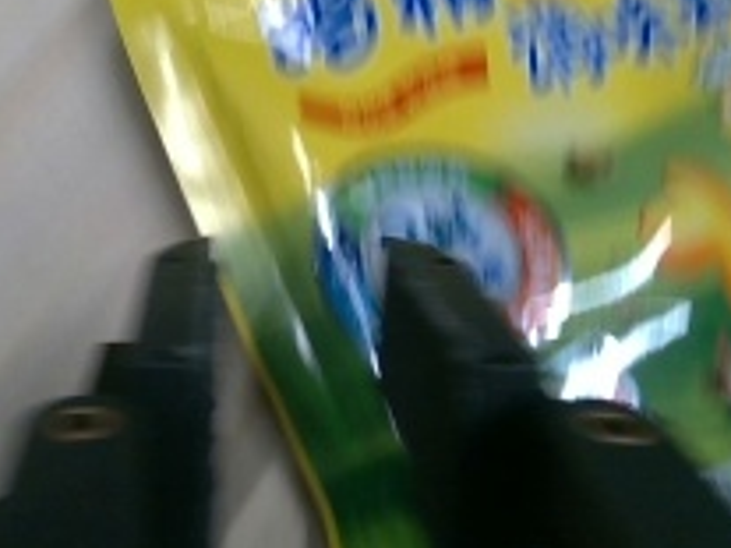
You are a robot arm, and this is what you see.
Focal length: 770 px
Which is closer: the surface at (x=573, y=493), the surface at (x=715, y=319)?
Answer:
the surface at (x=573, y=493)
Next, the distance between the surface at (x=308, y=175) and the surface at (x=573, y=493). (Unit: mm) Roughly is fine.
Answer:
67mm
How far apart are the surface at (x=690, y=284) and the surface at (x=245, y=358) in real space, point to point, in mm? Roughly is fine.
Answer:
73mm
